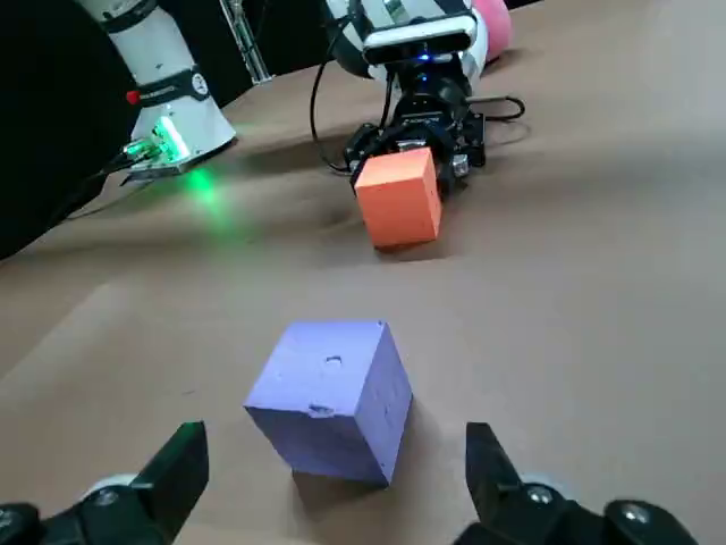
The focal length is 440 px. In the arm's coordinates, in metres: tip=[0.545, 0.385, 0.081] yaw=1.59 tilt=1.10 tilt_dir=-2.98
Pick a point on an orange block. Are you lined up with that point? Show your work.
Orange block: pixel (397, 192)
Going straight down, the gripper lands at: (396, 534)
Gap right in the image ≈ 0.030 m
Gap up in the image ≈ 0.241 m
Image right, in the arm's axes = (cos(yaw), sin(yaw)) = (cos(1.59), sin(1.59)) = (-0.019, 1.000)
Image up, in the arm's axes = (-sin(yaw), cos(yaw)) = (-1.000, -0.019)
Move = gap right × image right + gap up × image up = 0.030 × (-0.019, 1.000) + 0.241 × (-1.000, -0.019) = (-0.242, 0.025) m
New position = tip + move = (0.545, 0.385) + (-0.242, 0.025) = (0.303, 0.410) m
Length of the move = √((-0.242)² + 0.025²) = 0.243 m
Lined up (within 0.02 m)? 0.243 ≥ 0.02, so no
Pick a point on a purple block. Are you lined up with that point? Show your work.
Purple block: pixel (329, 400)
Going straight down, the gripper lands at: (396, 534)
Gap right in the image ≈ -0.014 m
Gap up in the image ≈ 0.033 m
Image right, in the arm's axes = (cos(yaw), sin(yaw)) = (cos(1.59), sin(1.59)) = (-0.019, 1.000)
Image up, in the arm's axes = (-sin(yaw), cos(yaw)) = (-1.000, -0.019)
Move = gap right × image right + gap up × image up = -0.014 × (-0.019, 1.000) + 0.033 × (-1.000, -0.019) = (-0.033, -0.015) m
New position = tip + move = (0.545, 0.385) + (-0.033, -0.015) = (0.512, 0.370) m
Length of the move = √((-0.033)² + (-0.015)²) = 0.036 m
Lined up (within 0.02 m)? 0.036 ≥ 0.02, so no
